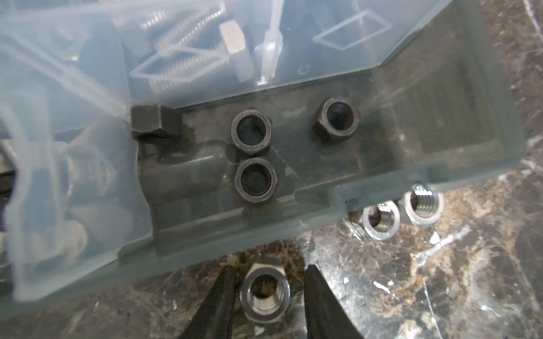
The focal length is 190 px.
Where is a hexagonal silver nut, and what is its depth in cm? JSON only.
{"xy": [266, 293], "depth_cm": 10.0}
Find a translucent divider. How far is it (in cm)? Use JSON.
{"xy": [338, 35], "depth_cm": 8.0}
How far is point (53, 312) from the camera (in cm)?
9.1
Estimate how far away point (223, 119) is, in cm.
10.6
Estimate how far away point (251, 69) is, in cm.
8.7
